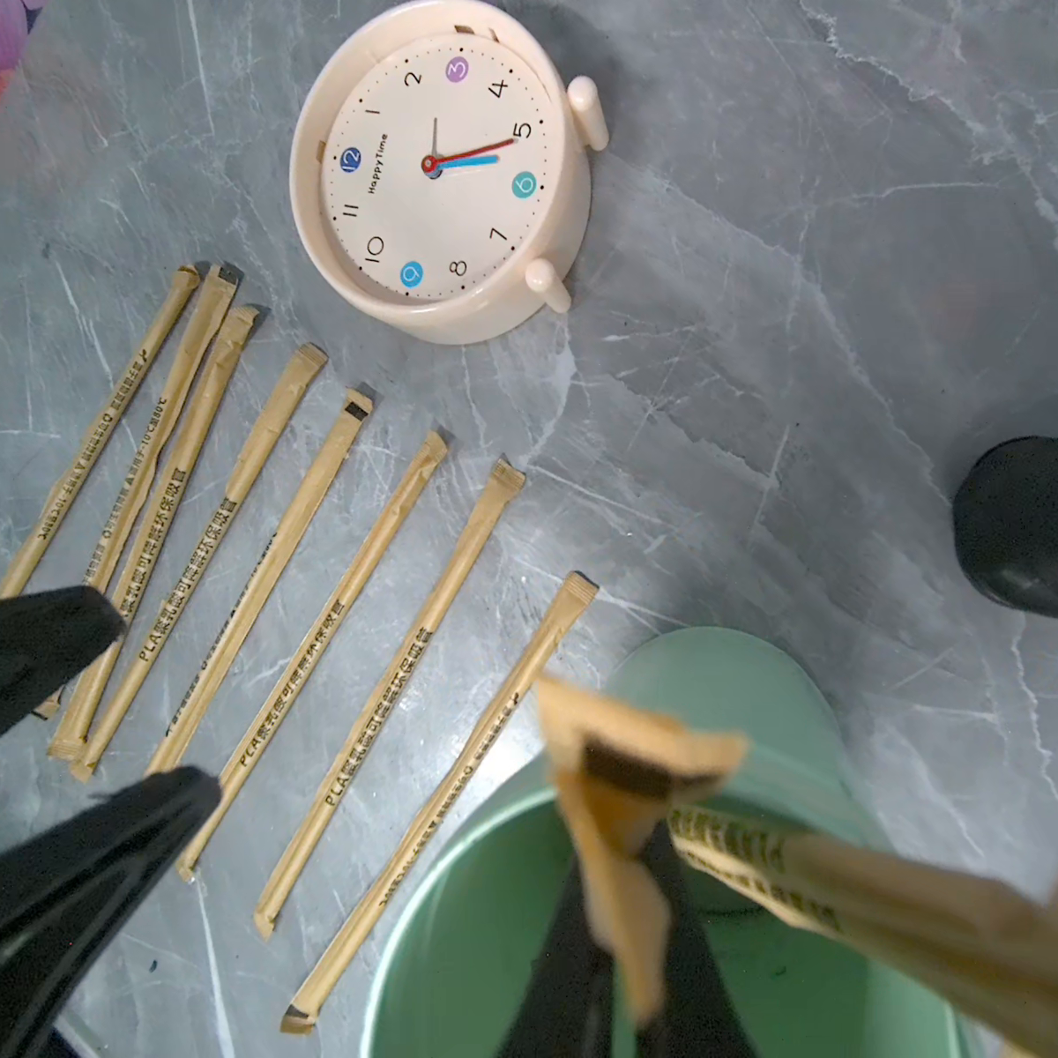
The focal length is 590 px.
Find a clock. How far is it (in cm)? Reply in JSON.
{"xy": [443, 137], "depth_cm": 24.8}
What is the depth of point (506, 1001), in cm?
6.2
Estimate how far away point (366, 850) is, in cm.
27.3
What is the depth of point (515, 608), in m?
0.26
